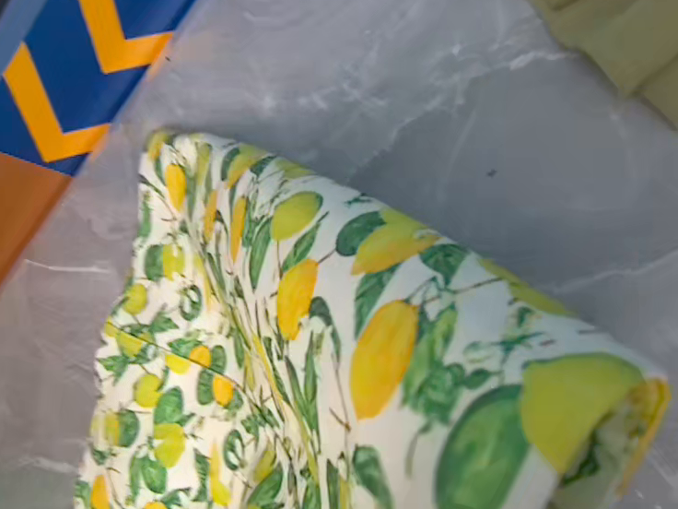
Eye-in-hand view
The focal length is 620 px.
Prompt: How much distance lies between the point at x=578, y=105 and the point at x=123, y=113, point to point, in centimeters? Roughly is fine. Number only.
Response: 31

Prompt: Could you estimate how far the point at x=36, y=247 is from the camera, in centimeters? Roughly is fine. Number only.
Response: 49

Prompt: Verify: the point at x=578, y=105 has smaller depth from the camera than the point at x=231, y=441.
Response: yes

Prompt: I want to know how far the point at x=130, y=505 is from the camera. (in centimeters) Roughly is fine. Number only.
Response: 34

Prompt: Range to the point at x=519, y=229, in centimeters? Roughly is fine. Number only.
Response: 23

Prompt: How far from the camera would you say the point at x=596, y=243 is, in centimeters? Roughly is fine. Number only.
Response: 21

Prompt: Say the depth of the point at x=123, y=113. (in centimeters) Roughly is fine. Number only.
Response: 44

